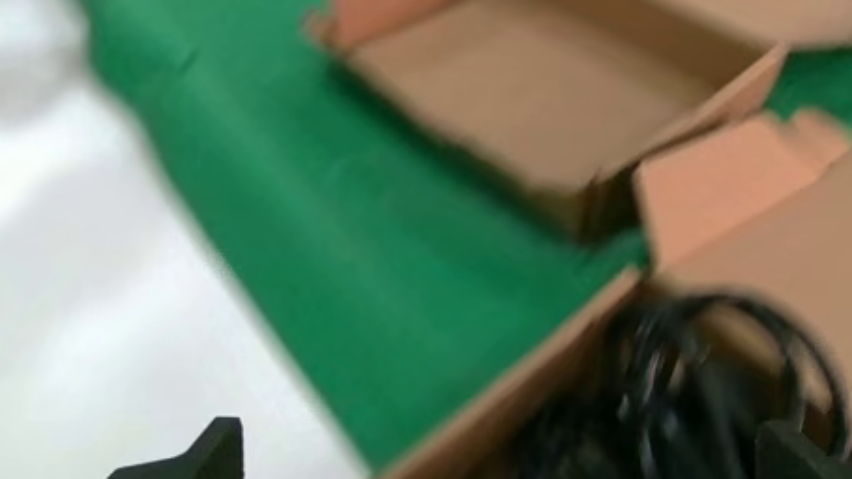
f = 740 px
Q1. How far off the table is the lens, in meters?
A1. Around 0.310 m

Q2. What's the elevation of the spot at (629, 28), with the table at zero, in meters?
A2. Around 0.016 m

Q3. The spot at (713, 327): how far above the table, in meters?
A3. Around 0.048 m

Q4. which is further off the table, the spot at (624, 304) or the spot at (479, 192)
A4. The spot at (624, 304)

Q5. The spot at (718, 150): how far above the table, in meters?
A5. Around 0.053 m

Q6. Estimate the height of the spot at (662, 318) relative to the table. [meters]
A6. Around 0.059 m

